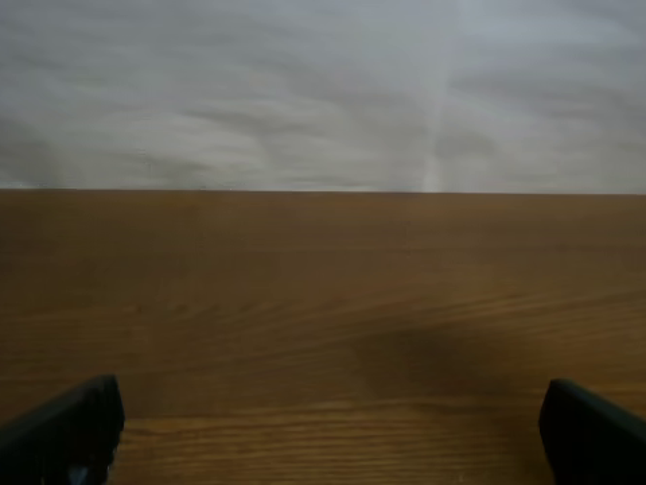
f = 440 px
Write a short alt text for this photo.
Gripper fingers over a bare brown surface
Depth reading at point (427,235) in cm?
approximately 55.4 cm
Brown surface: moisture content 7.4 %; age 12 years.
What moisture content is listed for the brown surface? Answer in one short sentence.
The brown surface's listed moisture content is 7.4 %.
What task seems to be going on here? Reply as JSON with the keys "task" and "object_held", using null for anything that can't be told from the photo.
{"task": null, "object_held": null}
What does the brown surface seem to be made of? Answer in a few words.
Wood, or a wood-look finish
